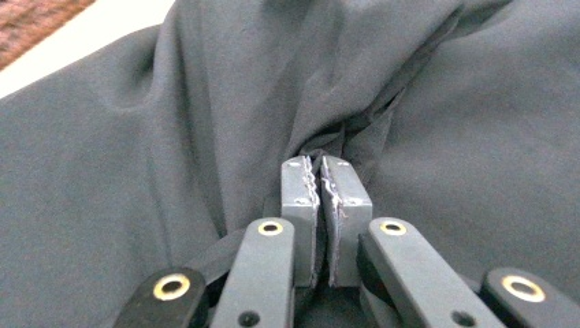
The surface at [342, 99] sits 4.7 inches from the camera.
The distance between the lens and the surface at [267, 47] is 5.6 inches.
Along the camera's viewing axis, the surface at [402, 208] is 3.9 inches out.
